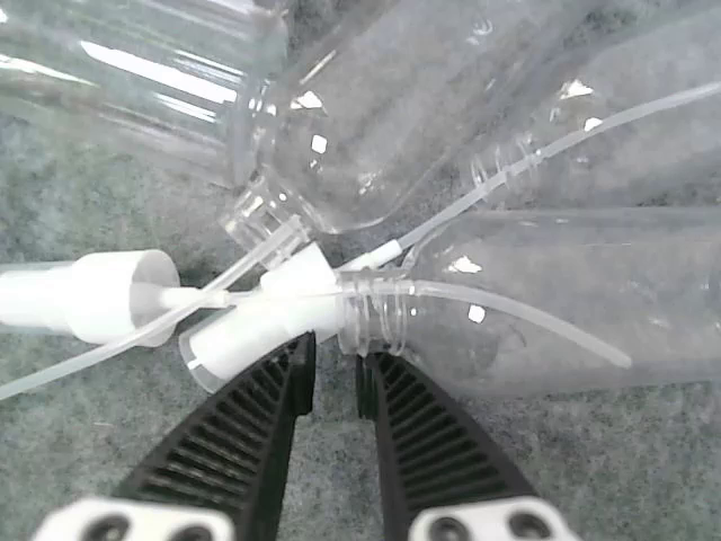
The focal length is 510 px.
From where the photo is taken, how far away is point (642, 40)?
0.483 feet

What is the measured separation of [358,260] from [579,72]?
0.083 metres

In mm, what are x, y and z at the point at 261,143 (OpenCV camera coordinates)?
(-26, -35, 142)

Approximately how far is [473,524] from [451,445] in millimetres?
21

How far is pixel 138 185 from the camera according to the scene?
0.141m

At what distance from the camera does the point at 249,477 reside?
8.3 cm

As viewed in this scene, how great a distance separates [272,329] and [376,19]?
0.092 meters

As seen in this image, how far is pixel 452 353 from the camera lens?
12.9 centimetres

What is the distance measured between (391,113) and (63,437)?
124 mm

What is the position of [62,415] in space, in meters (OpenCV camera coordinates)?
(-0.078, 0.039, 0.136)

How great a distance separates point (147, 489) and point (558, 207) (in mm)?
121

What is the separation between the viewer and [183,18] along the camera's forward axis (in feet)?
0.476

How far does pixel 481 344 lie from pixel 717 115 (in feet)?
0.320

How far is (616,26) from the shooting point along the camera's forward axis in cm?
15.0

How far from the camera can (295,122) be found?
141 millimetres

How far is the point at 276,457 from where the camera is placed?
0.308 feet

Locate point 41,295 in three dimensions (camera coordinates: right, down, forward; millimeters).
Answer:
(-75, 6, 123)

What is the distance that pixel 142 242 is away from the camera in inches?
5.53
